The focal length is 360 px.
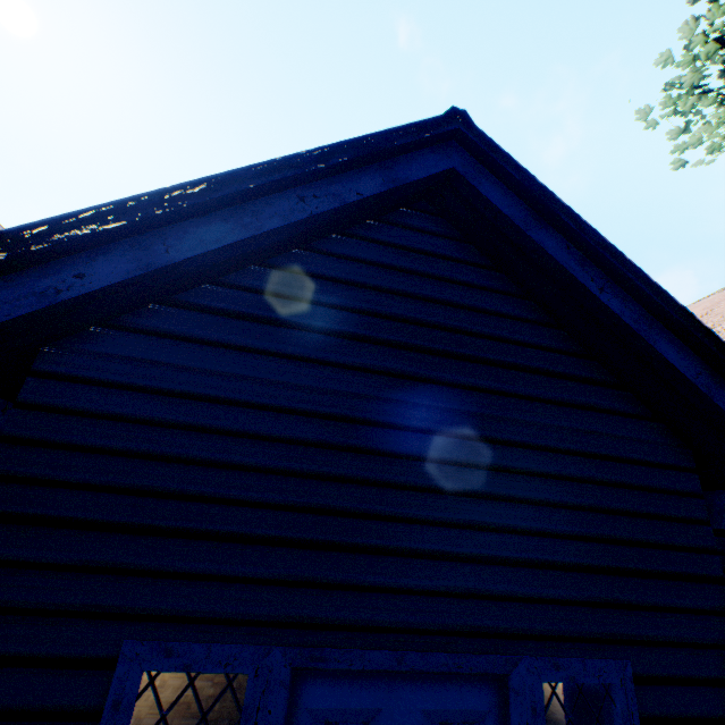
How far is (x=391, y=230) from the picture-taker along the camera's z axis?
2706 millimetres

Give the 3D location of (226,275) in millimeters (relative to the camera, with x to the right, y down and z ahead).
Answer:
(-849, -548, 2265)

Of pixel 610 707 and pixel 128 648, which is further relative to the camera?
pixel 610 707

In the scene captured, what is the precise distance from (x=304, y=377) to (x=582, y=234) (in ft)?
6.26

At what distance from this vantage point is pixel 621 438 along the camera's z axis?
248 cm

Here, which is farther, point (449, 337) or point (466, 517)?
point (449, 337)

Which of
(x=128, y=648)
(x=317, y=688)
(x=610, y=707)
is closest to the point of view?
(x=128, y=648)

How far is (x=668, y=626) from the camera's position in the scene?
2.08 meters

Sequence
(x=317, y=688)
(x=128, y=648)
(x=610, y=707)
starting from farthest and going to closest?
(x=610, y=707)
(x=317, y=688)
(x=128, y=648)

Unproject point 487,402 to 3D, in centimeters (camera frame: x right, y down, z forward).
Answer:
(81, 25, 235)

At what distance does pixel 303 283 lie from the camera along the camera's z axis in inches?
93.4

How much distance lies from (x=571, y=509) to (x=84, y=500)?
2.63m

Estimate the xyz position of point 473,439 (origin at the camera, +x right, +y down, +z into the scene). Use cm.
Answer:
(69, 47, 224)

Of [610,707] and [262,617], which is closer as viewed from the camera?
[262,617]

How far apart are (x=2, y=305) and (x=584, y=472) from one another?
312 centimetres

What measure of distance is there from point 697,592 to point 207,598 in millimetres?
2800

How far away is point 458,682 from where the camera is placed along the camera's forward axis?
1.79m

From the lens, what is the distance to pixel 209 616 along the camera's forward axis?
1.64 m

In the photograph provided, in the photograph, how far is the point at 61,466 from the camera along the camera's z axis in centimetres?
172

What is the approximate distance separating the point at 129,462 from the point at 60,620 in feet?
2.16

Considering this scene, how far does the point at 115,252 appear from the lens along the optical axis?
1.61 meters

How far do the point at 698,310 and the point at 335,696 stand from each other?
9.12m

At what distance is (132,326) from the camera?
2.03m
